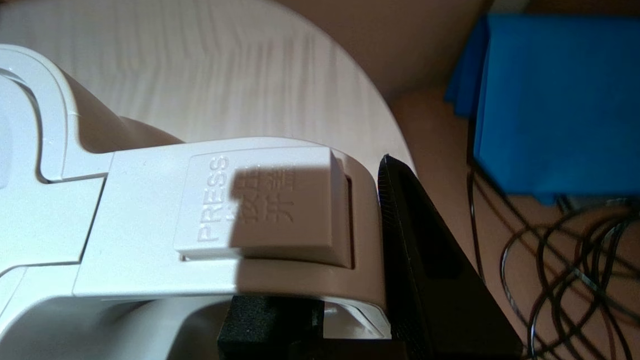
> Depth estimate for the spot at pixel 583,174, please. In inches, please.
19.6 in
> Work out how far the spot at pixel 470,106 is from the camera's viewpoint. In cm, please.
58.8 cm
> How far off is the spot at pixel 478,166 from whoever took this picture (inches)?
23.1 in
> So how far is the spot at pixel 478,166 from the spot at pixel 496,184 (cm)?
9.5 cm
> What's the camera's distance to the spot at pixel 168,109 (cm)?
32.9 cm
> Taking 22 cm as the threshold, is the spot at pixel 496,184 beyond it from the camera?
Yes
